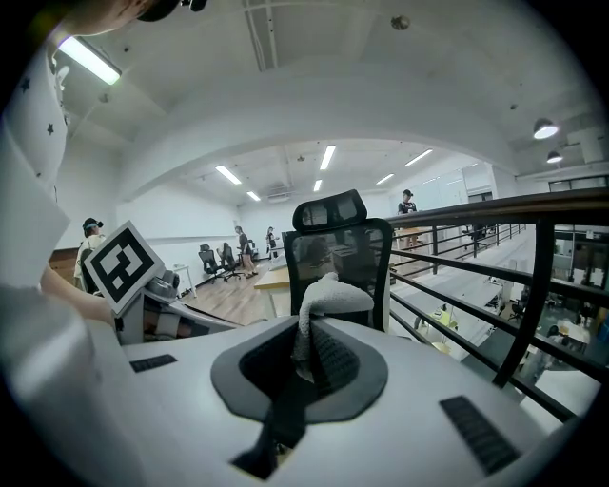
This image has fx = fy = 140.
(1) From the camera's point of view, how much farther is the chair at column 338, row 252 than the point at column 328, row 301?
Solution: Approximately 51.8 centimeters.
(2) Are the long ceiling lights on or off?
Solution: On
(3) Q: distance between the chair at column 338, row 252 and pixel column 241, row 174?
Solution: Approximately 451.8 centimeters.
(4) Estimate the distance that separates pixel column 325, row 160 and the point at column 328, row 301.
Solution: Approximately 405.6 centimeters.
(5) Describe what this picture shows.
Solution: A fisheye view from a gripper shows a bright, white-walled office with a mesh chair in front, a few people in the background and a railing on the right overlooking a lower area.
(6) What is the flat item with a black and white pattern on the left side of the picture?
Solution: It is a square marker board with a black and white code printed on it.
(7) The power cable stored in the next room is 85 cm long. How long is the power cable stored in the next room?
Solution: 85 cm
